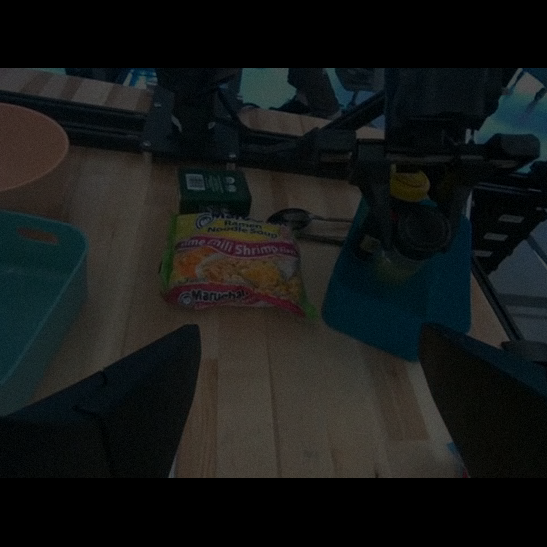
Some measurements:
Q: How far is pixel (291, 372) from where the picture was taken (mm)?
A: Maybe 323mm.
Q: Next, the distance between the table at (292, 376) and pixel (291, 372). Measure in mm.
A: ~3mm
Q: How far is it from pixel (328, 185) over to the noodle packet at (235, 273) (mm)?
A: I'd say 260mm.
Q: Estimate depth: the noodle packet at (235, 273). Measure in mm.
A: I'd estimate 333mm.
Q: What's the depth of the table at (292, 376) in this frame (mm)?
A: Its depth is about 321mm.
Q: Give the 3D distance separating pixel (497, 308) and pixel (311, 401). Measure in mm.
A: It's about 272mm.
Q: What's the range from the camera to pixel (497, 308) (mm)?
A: 430mm, roughly.
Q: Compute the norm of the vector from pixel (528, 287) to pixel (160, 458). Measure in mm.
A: I'd say 2136mm.
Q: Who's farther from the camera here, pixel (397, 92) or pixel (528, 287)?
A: Pixel (528, 287) is deeper.
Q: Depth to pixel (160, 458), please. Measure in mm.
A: Maybe 79mm.
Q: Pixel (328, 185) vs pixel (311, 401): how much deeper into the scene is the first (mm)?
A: Roughly 222mm farther from the camera.
